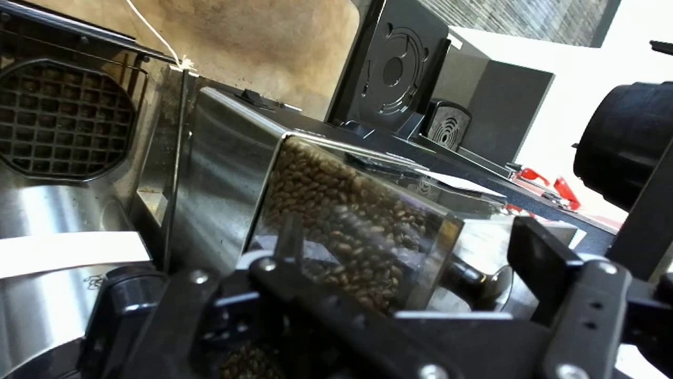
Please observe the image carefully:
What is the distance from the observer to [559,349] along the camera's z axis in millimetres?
72

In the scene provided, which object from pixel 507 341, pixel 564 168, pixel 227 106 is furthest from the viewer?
pixel 564 168

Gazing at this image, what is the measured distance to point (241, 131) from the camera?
32.2 cm

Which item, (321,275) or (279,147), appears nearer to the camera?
(321,275)

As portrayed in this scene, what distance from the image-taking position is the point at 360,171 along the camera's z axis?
0.230 m

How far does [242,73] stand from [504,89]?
0.627 m

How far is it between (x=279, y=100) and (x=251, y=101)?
22.4 centimetres

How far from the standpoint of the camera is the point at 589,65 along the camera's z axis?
30.20 inches

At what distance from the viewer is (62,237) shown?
28.7cm

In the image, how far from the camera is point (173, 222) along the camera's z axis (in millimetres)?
383

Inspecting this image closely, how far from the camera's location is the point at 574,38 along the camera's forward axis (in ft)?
10.207

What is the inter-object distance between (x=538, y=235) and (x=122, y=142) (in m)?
0.367

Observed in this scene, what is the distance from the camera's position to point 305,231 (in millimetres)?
254

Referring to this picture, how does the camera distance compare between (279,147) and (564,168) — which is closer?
(279,147)

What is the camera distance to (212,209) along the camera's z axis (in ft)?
1.117

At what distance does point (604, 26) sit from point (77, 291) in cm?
424.5

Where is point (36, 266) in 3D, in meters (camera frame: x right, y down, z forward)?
(-0.203, 0.052, 0.260)

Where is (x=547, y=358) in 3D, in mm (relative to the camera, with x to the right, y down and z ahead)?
(38, 31, 70)

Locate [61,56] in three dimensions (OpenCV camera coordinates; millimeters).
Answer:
(-234, -113, 329)

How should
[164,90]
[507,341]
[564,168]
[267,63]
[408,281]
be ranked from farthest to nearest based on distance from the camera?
[564,168], [267,63], [164,90], [408,281], [507,341]

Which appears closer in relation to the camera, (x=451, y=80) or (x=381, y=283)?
(x=381, y=283)

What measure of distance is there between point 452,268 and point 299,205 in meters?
0.112

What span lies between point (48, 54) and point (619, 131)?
1.811 ft
